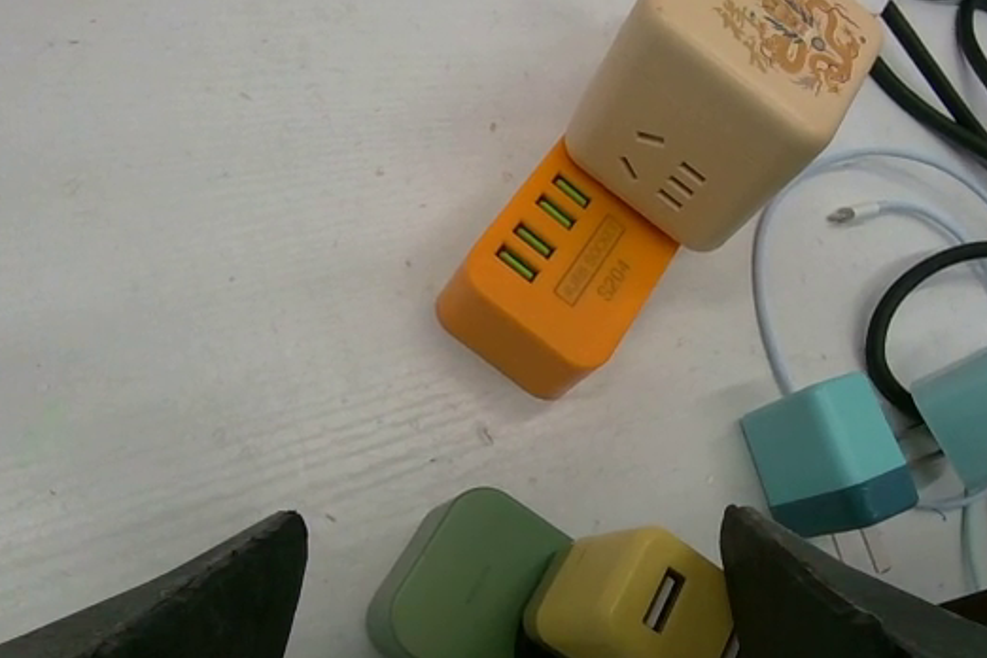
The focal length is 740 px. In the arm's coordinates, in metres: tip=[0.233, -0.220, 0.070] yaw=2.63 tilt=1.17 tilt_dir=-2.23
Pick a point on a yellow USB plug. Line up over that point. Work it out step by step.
Yellow USB plug: pixel (632, 606)
Where the gripper would land: (472, 538)
Gap right in the picture ≈ 0.020 m
Gap up in the picture ≈ -0.016 m
Picture right, in the arm's axes = (cos(yaw), sin(yaw)) = (cos(2.63), sin(2.63)) = (-0.872, 0.490)
Picture up, in the arm's axes = (-sin(yaw), cos(yaw)) = (-0.490, -0.872)
Move = gap right × picture right + gap up × picture up = 0.020 × (-0.872, 0.490) + (-0.016) × (-0.490, -0.872) = (-0.010, 0.024) m
Target = tip + move = (0.233, -0.220) + (-0.010, 0.024) = (0.223, -0.196) m
Distance to move = √((-0.010)² + 0.024²) = 0.026 m
Already lined up (within 0.02 m)? 0.026 ≥ 0.02, so no
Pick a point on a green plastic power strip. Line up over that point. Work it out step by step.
Green plastic power strip: pixel (443, 615)
Where the gripper would land: (472, 538)
Gap right in the picture ≈ -0.007 m
Gap up in the picture ≈ -0.018 m
Picture right, in the arm's axes = (cos(yaw), sin(yaw)) = (cos(2.63), sin(2.63)) = (-0.872, 0.490)
Picture up, in the arm's axes = (-sin(yaw), cos(yaw)) = (-0.490, -0.872)
Move = gap right × picture right + gap up × picture up = -0.007 × (-0.872, 0.490) + (-0.018) × (-0.490, -0.872) = (0.015, 0.012) m
Target = tip + move = (0.233, -0.220) + (0.015, 0.012) = (0.248, -0.208) m
Distance to move = √(0.015² + 0.012²) = 0.019 m
Already lined up (within 0.02 m)? 0.019 < 0.02, so yes
